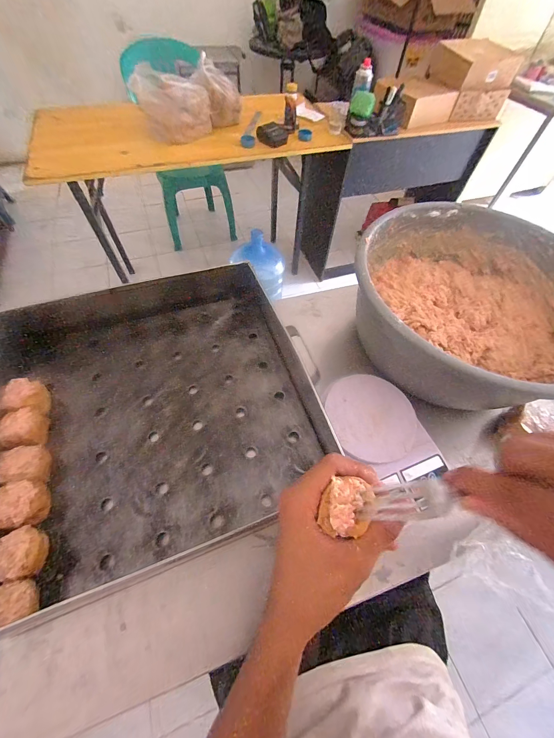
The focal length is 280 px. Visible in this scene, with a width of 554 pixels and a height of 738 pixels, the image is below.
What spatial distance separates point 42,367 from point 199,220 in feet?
6.499

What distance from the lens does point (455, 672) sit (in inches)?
36.74

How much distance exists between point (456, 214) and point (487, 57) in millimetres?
1184

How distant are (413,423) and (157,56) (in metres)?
2.026

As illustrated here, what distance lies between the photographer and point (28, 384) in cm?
39.5

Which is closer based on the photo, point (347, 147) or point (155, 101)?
point (155, 101)

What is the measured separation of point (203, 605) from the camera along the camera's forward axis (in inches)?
12.92

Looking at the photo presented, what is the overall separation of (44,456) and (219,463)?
0.724 ft

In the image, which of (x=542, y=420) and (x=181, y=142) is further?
(x=181, y=142)

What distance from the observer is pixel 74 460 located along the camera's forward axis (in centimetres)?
38.5

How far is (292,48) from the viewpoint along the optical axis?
6.356ft

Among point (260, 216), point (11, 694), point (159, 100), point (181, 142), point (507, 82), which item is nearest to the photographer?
point (11, 694)

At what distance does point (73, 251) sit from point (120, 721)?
235.9 cm

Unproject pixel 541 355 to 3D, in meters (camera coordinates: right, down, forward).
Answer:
(0.410, -0.021, 0.435)

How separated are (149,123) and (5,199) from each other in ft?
5.930

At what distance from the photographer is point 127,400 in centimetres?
44.2

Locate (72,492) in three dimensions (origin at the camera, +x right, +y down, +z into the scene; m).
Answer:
(-0.267, 0.161, 0.367)

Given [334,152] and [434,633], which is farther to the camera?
[334,152]

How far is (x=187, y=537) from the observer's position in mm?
342

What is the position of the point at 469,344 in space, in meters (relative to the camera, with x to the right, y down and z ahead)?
(0.284, -0.036, 0.414)

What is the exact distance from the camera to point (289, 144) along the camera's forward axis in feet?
3.670

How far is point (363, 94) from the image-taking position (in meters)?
1.050

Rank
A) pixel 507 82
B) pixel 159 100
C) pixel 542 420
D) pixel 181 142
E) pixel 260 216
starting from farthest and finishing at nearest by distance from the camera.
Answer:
pixel 260 216, pixel 507 82, pixel 181 142, pixel 159 100, pixel 542 420
